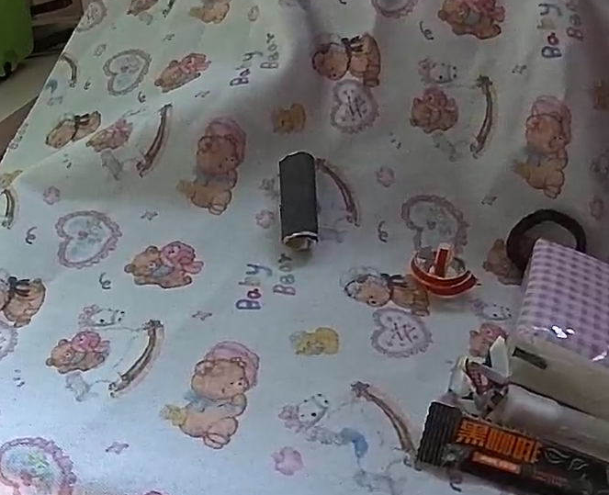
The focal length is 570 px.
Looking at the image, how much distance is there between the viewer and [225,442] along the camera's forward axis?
17.5cm

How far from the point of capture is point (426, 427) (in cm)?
18.0

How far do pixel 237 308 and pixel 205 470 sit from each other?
8.0 centimetres

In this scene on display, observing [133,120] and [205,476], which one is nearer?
[205,476]

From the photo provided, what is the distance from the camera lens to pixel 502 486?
0.168m

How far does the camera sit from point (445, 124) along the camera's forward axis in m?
0.281

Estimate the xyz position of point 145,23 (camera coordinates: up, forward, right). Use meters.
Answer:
(0.150, 0.336, -0.093)

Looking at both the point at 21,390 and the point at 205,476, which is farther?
the point at 21,390

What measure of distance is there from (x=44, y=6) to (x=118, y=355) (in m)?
0.437

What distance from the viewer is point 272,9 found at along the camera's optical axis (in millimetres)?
290

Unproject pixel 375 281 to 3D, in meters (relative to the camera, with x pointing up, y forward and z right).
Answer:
(-0.014, 0.252, 0.032)

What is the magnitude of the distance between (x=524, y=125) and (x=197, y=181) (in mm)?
165

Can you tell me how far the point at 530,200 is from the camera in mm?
268

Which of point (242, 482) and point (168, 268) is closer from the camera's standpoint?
point (242, 482)

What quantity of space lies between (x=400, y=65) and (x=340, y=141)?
53 mm

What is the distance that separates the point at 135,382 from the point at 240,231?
9.9cm

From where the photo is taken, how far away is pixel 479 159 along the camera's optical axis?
0.276 m

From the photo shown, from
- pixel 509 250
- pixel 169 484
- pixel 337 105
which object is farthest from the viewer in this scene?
pixel 337 105

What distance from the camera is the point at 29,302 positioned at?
0.743ft

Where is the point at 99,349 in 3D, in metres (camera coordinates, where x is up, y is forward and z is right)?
(-0.038, 0.207, -0.080)

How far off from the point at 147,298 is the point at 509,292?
16.5 cm

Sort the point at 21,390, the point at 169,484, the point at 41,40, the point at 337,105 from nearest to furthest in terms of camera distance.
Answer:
the point at 169,484, the point at 21,390, the point at 337,105, the point at 41,40

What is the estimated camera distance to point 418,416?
19.1 cm
